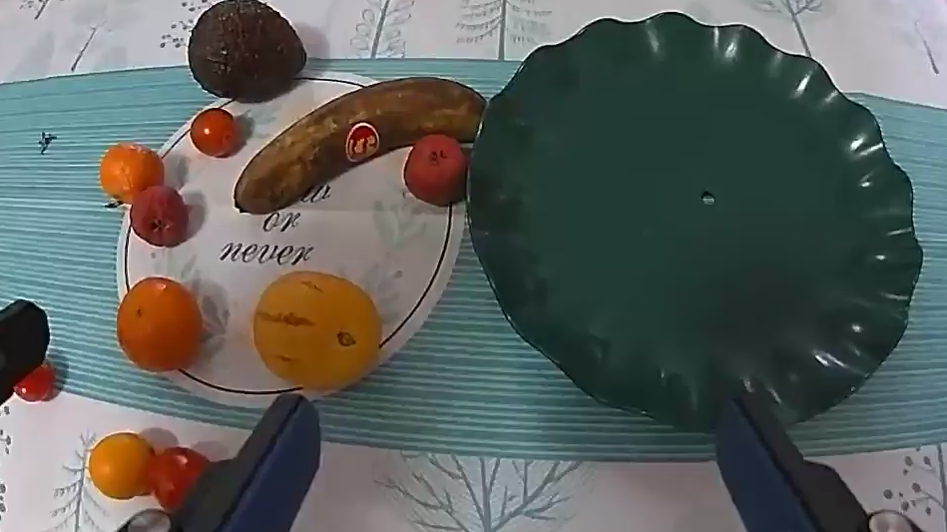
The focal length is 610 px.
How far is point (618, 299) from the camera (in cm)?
28.1
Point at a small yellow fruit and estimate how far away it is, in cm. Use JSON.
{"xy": [313, 326], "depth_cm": 23.1}
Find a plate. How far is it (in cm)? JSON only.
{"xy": [696, 223], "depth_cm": 30.0}
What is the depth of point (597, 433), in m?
0.260
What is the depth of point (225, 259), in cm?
29.8
